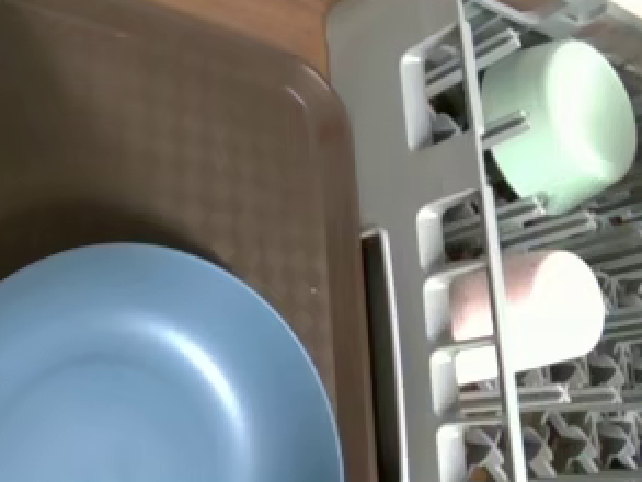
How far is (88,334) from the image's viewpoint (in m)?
0.311

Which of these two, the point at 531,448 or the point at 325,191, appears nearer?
the point at 325,191

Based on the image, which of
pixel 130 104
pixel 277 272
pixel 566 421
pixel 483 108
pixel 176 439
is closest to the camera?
pixel 176 439

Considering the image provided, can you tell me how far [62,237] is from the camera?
0.326 meters

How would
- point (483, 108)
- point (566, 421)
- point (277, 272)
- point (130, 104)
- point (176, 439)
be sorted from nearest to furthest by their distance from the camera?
point (176, 439)
point (130, 104)
point (277, 272)
point (483, 108)
point (566, 421)

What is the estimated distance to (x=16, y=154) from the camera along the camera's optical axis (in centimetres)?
32.1

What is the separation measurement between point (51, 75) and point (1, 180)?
64 mm

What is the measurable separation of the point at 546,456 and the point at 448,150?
22.9 centimetres

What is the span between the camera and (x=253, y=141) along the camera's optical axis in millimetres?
419

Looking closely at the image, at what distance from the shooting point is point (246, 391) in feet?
1.146

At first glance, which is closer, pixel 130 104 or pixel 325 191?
pixel 130 104

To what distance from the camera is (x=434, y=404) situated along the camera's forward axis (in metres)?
0.382

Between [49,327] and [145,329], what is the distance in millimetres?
49

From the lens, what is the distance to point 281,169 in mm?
428

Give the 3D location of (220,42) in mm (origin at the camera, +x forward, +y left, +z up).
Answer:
(421, 61, 116)

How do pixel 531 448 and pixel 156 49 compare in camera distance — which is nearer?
pixel 156 49

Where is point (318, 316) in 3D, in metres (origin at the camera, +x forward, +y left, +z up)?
(0.417, 0.003, -0.044)

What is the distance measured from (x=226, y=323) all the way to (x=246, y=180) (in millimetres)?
103

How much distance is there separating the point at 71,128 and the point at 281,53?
0.497ft

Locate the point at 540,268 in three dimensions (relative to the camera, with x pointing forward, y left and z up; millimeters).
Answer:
(388, -111, -15)

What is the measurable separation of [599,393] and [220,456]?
0.329 meters

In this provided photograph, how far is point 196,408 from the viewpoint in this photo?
345mm

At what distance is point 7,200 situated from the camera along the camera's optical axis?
313 mm
